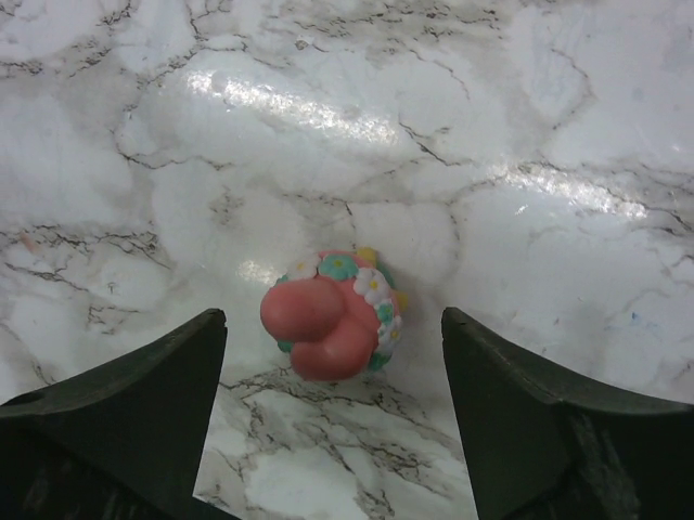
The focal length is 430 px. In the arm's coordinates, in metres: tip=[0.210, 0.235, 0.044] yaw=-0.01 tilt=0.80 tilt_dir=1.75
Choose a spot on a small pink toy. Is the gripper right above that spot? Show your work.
Small pink toy: at (331, 313)
Going straight down, the gripper lands at: (332, 318)
Gap right in the picture ≈ 0.008 m
Gap up in the picture ≈ 0.009 m
Picture right, in the arm's axes = (cos(yaw), sin(yaw)) = (cos(-0.01), sin(-0.01)) = (1.000, -0.010)
Picture up, in the arm's axes = (-sin(yaw), cos(yaw)) = (0.010, 1.000)
Move = gap right × picture right + gap up × picture up = 0.008 × (1.000, -0.010) + 0.009 × (0.010, 1.000) = (0.008, 0.009) m
Goal = tip + move = (0.210, 0.235) + (0.008, 0.009) = (0.218, 0.244) m
Distance to move = √(0.008² + 0.009²) = 0.012 m
Lined up (within 0.02 m)? 0.012 < 0.02, so yes
